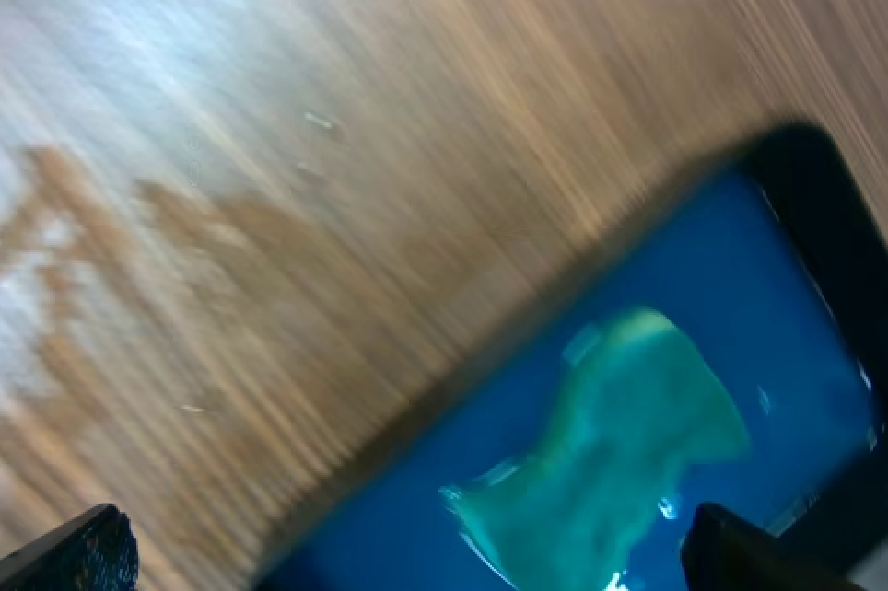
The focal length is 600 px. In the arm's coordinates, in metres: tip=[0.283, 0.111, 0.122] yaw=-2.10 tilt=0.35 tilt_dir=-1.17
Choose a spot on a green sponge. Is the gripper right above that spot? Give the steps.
Green sponge: pixel (559, 514)
Where the gripper would land: (329, 353)
Gap right in the picture ≈ 0.084 m
Gap up in the picture ≈ -0.060 m
Picture right, in the arm's axes = (cos(yaw), sin(yaw)) = (cos(-2.10), sin(-2.10)) = (-0.505, -0.863)
Picture up, in the arm's axes = (-sin(yaw), cos(yaw)) = (0.863, -0.505)
Move = gap right × picture right + gap up × picture up = 0.084 × (-0.505, -0.863) + (-0.060) × (0.863, -0.505) = (-0.094, -0.042) m
Target = tip + move = (0.283, 0.111) + (-0.094, -0.042) = (0.189, 0.069) m
Length of the move = √((-0.094)² + (-0.042)²) = 0.103 m
Lined up (within 0.02 m)? 0.103 ≥ 0.02, so no
